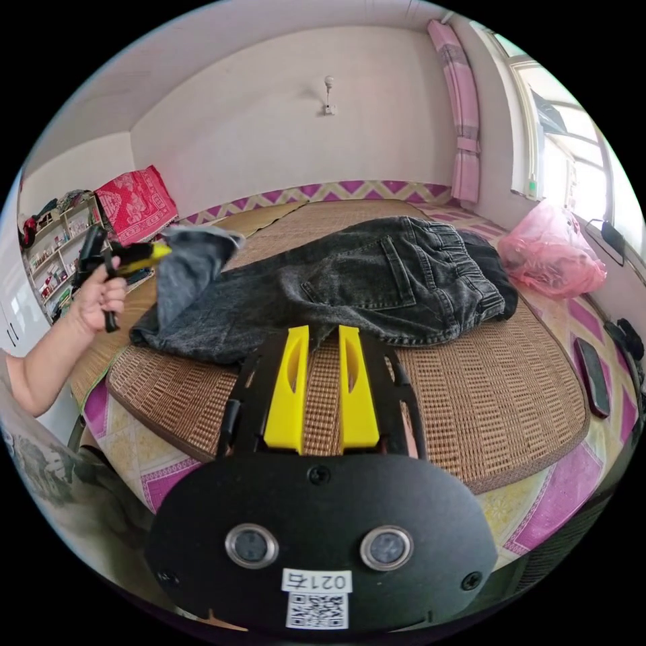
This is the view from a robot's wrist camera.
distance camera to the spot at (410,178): 1480 mm
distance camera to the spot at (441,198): 1497 mm
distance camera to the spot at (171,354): 349 mm
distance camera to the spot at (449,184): 1381 mm
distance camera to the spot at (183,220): 2205 mm
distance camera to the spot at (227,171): 1734 mm
